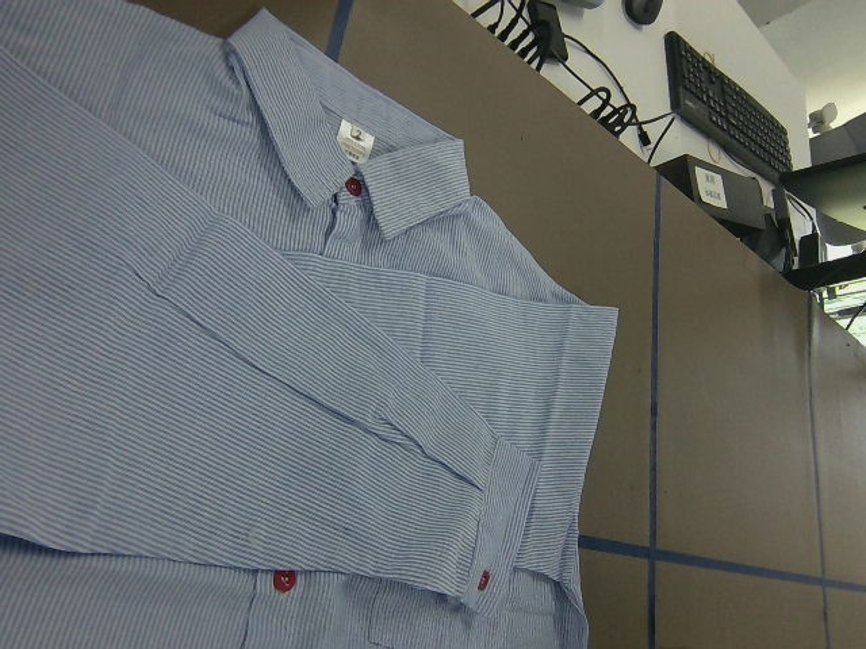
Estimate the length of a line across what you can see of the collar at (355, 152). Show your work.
Physical size ≈ 15.3 cm
Endpoints: (245, 79), (441, 210)
Size in pixels = √((441 − 245)² + (210 − 79)²) = 236 px
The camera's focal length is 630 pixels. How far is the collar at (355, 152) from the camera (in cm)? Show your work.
Depth = focal length × physical size ÷ size in pixels = 630 × 15.3 ÷ 236 = 40.8 cm
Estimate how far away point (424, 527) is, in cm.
39.0
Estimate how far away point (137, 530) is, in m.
0.289
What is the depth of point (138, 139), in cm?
33.0
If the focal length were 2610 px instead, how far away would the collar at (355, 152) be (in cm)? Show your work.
Depth = focal length × physical size ÷ size in pixels = 2610 × 15.3 ÷ 236 = 169.2 cm
